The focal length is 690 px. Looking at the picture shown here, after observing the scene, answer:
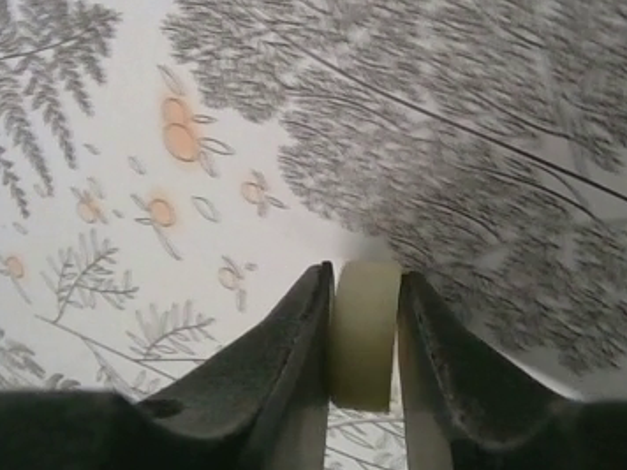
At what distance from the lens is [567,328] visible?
0.131 meters

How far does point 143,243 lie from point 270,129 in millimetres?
65

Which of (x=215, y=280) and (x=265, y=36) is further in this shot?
(x=215, y=280)

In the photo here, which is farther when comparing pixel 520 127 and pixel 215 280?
pixel 215 280

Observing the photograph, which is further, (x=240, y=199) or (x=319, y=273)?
(x=240, y=199)

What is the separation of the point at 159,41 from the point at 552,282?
0.351 feet

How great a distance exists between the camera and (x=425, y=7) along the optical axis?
0.124 m

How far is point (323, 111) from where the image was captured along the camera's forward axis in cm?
14.7

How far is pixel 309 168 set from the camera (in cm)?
15.5

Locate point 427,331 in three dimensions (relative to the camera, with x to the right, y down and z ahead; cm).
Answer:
(1.7, 1.5, 10.6)

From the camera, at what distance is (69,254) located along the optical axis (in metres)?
0.229

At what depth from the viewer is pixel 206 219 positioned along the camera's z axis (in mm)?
183

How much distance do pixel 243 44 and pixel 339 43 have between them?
26 mm

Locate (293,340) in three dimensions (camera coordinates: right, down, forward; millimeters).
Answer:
(-3, 15, 103)

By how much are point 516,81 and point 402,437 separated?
0.305ft

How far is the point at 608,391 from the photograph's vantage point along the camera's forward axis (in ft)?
0.431

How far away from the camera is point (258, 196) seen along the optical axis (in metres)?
0.168

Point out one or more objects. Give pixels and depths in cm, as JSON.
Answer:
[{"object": "pale yellow cap", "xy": [367, 335], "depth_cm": 13.5}, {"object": "fern-patterned bench", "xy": [545, 39], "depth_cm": 11.3}]
